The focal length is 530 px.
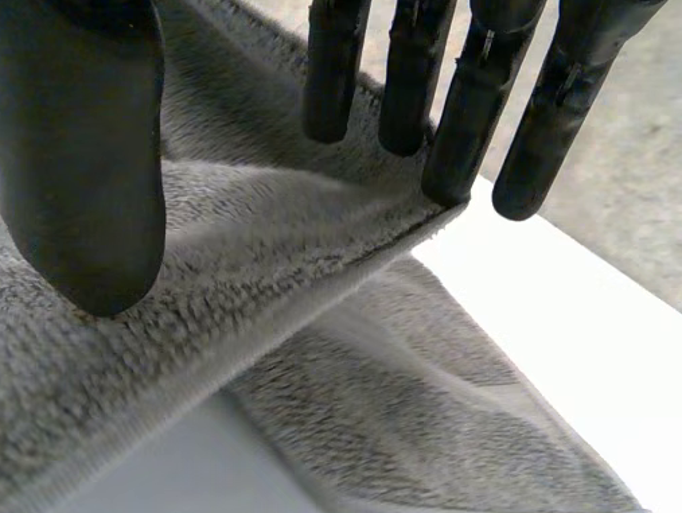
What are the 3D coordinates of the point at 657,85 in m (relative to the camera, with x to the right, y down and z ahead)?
(0.349, -0.189, 0.588)

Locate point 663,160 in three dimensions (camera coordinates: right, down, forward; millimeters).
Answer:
(361, -107, 595)

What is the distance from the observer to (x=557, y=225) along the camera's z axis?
0.670 meters

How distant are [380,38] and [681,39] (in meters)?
0.378

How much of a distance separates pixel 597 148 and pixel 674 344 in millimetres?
247

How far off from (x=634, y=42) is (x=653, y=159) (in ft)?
0.433

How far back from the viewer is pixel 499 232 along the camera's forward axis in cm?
54.6

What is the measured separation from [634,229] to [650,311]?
0.381 ft

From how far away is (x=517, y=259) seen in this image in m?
0.504

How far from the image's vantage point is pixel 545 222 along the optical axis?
0.654 m

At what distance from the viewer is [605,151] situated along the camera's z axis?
0.627 m

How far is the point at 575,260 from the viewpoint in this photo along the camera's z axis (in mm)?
580

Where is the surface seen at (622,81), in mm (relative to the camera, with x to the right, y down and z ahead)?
(321, -200, 607)

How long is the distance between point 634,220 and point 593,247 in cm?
5.4

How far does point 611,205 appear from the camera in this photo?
63.2 centimetres

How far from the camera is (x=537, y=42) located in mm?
651

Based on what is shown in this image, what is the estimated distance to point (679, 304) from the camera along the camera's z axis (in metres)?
0.607
